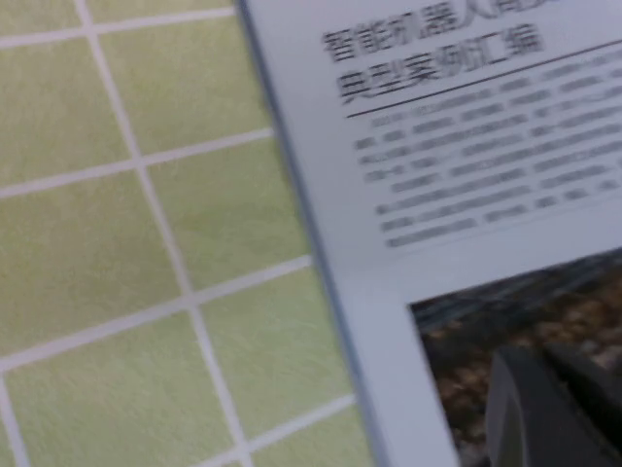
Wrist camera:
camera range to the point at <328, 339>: 19.5 cm
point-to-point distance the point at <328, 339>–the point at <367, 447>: 3.6 cm
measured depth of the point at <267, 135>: 20.6 cm
